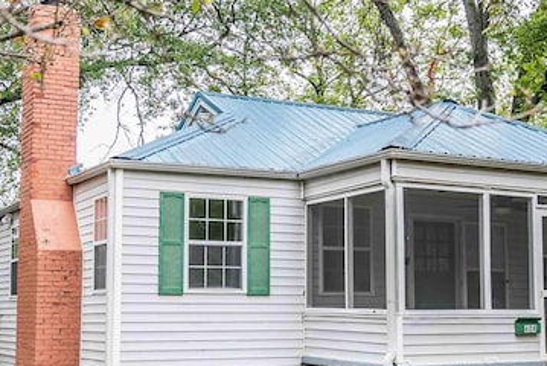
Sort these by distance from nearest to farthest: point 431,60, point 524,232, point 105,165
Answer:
point 431,60 → point 105,165 → point 524,232

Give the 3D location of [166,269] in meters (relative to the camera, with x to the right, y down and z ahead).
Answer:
(-1.40, 1.14, 11.58)

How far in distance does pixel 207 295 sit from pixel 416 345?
9.50 feet

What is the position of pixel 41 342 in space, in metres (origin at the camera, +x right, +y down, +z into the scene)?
(-3.14, 2.17, 11.99)

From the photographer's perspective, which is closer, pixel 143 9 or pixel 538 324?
pixel 143 9

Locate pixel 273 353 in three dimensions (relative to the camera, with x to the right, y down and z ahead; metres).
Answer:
(0.00, 2.39, 12.22)

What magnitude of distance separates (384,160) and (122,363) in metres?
4.23

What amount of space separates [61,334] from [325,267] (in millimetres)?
3960

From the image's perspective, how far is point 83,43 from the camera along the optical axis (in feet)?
51.4

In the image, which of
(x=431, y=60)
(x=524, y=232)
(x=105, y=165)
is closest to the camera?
(x=431, y=60)

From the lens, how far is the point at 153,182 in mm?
11698

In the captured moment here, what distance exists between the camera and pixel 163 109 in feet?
66.4

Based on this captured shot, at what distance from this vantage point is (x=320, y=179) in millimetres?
12342

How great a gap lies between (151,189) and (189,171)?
57 centimetres

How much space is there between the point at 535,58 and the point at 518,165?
12.0 m

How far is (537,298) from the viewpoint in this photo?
1185 centimetres

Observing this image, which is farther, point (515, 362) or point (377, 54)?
point (515, 362)

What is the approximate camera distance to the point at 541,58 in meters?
23.0

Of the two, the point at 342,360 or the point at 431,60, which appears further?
the point at 342,360

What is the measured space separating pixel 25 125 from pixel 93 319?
311 centimetres

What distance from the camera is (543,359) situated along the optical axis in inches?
463

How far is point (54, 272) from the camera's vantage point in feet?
40.1

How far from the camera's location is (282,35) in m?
19.7
